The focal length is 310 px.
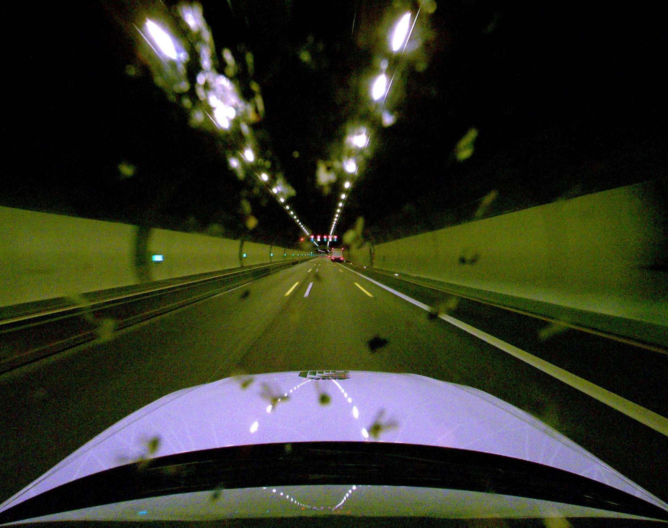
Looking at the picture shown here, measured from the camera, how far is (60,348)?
16.2 feet

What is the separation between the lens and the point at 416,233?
75.5 feet

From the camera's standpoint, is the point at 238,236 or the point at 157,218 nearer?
the point at 157,218

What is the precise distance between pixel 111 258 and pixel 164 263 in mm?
4698

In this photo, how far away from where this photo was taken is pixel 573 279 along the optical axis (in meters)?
9.01

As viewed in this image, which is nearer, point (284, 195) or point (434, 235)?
point (434, 235)

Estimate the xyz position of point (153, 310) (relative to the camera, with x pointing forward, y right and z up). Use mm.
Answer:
(7825, -4671, -1194)

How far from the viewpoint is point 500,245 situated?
12658 mm

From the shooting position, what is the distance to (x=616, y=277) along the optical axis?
306 inches

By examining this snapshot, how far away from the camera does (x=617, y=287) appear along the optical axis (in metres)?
7.69

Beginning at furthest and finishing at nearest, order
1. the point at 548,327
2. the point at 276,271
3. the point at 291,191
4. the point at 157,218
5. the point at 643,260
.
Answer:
the point at 291,191 → the point at 276,271 → the point at 157,218 → the point at 643,260 → the point at 548,327

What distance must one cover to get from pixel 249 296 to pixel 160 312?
12.8 ft

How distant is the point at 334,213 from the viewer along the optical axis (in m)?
45.3

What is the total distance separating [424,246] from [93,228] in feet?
62.1

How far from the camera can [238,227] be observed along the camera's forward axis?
103 ft

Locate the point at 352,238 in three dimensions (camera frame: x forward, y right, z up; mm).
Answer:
(62820, 3504, 5190)

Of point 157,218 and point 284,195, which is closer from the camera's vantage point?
point 157,218

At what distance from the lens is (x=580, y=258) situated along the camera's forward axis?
29.0 ft

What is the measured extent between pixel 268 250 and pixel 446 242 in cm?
3953

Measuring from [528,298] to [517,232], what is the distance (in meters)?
2.50

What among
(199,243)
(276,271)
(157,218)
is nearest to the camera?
(157,218)

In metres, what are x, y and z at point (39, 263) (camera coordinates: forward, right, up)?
(10.17, -10.14, 0.01)

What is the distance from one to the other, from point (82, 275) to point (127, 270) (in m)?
2.90
